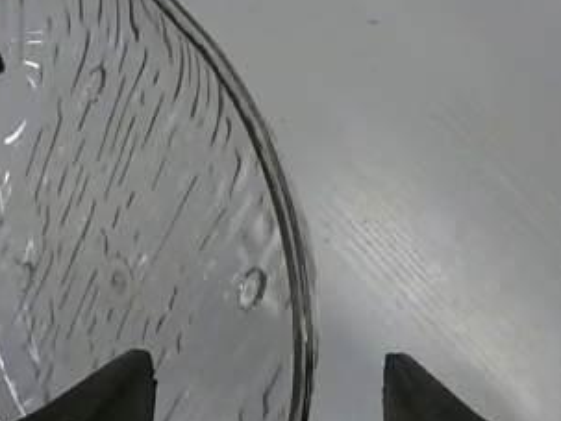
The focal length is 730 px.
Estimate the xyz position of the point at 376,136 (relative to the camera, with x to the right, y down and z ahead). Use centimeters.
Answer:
(5.0, -3.7, 37.8)

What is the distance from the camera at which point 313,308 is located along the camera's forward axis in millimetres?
351

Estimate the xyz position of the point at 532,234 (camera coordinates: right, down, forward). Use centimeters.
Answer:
(11.5, 1.1, 32.9)

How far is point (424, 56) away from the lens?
384 mm

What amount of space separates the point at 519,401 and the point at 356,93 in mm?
179

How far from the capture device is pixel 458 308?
330 millimetres

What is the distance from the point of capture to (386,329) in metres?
0.340

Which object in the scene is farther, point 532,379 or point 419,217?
point 419,217

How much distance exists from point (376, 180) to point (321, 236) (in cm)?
4.0

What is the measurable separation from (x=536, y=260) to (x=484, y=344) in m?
0.044

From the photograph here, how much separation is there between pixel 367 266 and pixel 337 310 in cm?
2.6

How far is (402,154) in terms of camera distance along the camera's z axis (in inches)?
14.52

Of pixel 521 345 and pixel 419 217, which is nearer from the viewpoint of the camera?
pixel 521 345

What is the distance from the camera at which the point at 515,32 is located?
1.207ft

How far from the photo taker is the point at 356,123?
1.265ft

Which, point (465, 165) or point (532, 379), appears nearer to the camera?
point (532, 379)

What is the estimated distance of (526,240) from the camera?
0.329 m

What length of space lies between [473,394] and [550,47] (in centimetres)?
17.2

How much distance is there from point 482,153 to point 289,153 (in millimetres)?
102

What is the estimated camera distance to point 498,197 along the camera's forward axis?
0.341 meters

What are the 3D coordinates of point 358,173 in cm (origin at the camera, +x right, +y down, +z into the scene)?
(4.0, -1.8, 37.5)
